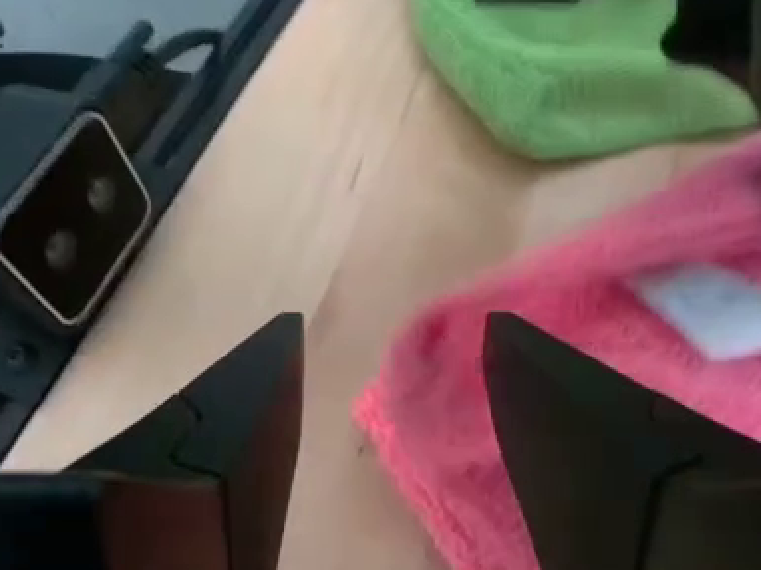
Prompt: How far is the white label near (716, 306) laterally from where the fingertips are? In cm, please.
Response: right by 8

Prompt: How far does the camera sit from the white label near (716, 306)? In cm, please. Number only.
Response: 15

